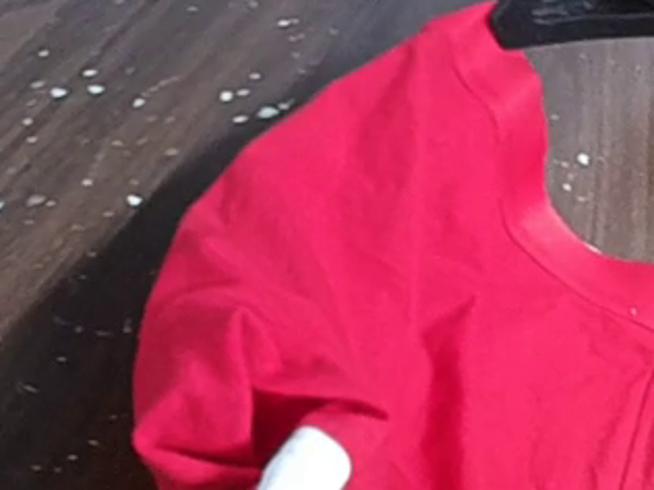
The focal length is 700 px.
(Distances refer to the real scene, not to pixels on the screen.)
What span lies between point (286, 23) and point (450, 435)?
165 mm

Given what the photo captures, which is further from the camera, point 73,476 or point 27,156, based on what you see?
point 27,156

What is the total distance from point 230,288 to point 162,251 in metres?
0.049

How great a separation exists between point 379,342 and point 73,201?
9.1cm

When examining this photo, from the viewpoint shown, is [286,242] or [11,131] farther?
[11,131]

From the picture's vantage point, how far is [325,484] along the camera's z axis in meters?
0.091

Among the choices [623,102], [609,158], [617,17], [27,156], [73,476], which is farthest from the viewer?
[623,102]

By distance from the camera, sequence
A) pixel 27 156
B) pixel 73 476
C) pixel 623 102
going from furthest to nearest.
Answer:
pixel 623 102 > pixel 27 156 > pixel 73 476

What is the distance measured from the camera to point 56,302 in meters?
0.167

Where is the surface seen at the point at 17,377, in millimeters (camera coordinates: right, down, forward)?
(-73, 33, 153)

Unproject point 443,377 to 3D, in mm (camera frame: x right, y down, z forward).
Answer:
(32, 37, 190)

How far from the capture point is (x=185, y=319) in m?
0.137

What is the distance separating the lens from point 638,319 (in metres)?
0.228

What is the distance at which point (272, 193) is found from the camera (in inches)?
6.67

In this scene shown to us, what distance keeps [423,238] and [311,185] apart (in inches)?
1.52

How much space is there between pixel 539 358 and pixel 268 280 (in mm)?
100

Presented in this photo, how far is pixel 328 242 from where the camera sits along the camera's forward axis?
170mm

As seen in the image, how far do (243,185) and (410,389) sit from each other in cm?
7.0

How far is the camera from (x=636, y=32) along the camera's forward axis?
0.216 meters

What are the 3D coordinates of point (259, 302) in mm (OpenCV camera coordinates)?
(-14, 12, 144)

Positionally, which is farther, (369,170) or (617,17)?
(617,17)

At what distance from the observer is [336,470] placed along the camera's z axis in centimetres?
9.4

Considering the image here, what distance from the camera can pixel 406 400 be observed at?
18.1 centimetres
